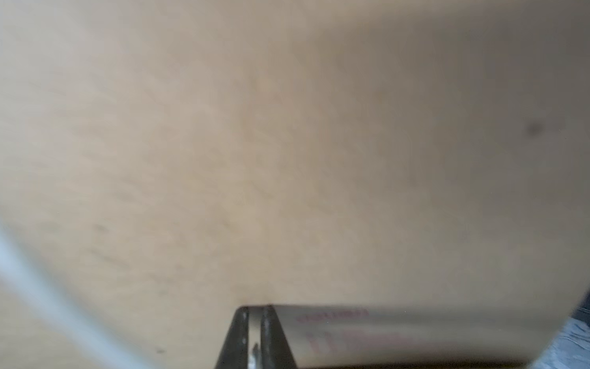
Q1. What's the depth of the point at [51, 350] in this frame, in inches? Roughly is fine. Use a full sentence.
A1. From the viewpoint of this photo, the point at [51, 350] is 5 in away.

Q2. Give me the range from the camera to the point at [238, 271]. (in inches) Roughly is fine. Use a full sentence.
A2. The camera is separated from the point at [238, 271] by 4 in.

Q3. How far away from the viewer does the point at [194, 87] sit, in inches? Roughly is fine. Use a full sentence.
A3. The point at [194, 87] sits 2 in from the camera.

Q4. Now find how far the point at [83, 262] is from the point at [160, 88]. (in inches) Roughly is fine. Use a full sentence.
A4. Between the point at [160, 88] and the point at [83, 262], the distance is 3 in.

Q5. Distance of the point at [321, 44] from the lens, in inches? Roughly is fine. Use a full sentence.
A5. Relative to the camera, the point at [321, 44] sits at a depth of 2 in.

